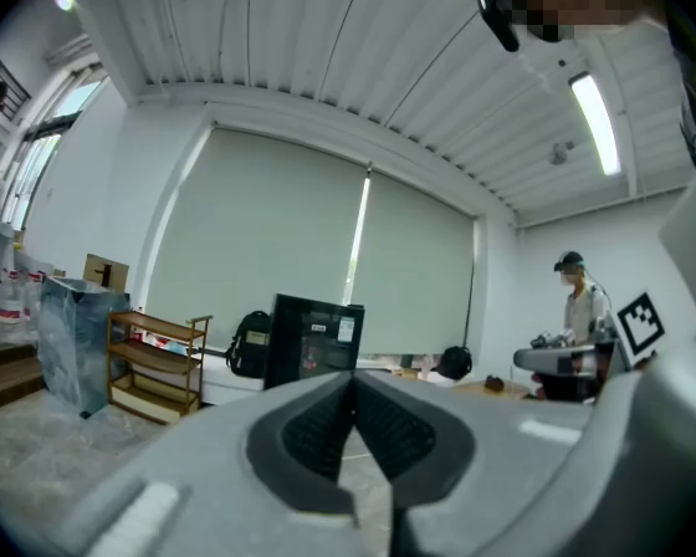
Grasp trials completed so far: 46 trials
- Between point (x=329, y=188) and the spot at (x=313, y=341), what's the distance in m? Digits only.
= 1.50
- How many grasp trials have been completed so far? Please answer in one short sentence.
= So far, 46 trials have been completed.
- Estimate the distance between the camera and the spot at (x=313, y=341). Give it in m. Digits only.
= 0.72
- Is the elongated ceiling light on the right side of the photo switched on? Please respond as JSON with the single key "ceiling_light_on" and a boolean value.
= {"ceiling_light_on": true}
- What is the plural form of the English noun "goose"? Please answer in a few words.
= The plural is "geese".
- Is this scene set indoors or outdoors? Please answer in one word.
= Indoors
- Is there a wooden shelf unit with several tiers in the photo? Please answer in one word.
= Yes
